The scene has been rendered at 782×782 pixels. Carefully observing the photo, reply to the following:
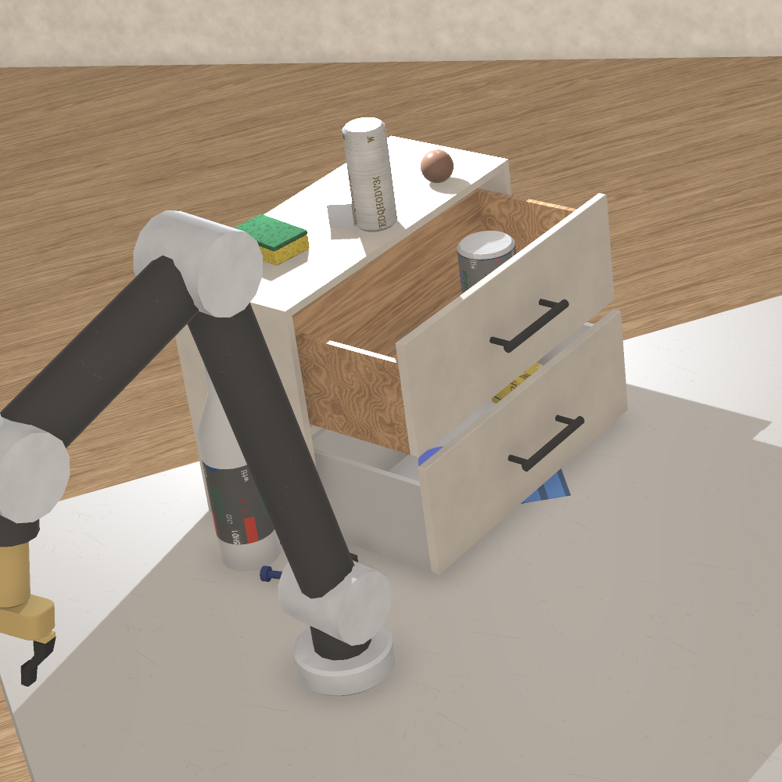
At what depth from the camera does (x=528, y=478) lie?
104.19 inches

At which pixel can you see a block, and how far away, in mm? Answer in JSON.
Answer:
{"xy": [340, 210], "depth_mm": 2625}

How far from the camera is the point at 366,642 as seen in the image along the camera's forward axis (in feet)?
7.821

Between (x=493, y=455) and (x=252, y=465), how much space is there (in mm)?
448

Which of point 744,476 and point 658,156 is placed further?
point 658,156

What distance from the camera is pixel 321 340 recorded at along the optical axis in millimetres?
2474

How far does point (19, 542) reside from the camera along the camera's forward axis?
1.953 metres

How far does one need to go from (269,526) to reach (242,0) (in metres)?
3.680

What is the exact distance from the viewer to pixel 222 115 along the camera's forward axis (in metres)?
5.822

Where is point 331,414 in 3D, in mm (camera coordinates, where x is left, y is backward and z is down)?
(71, -2521, 28)

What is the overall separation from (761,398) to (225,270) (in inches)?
40.40

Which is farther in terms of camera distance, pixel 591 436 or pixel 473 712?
pixel 591 436

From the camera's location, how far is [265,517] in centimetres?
258.8

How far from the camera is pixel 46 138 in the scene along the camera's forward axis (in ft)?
19.131

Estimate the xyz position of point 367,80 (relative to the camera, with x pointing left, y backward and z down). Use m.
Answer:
(0.067, -5.919, -0.871)

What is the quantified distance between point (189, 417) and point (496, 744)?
7.309 ft

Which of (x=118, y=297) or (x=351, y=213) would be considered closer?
(x=118, y=297)

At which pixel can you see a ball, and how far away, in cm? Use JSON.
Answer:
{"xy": [436, 166], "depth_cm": 268.8}

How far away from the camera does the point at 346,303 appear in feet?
8.557
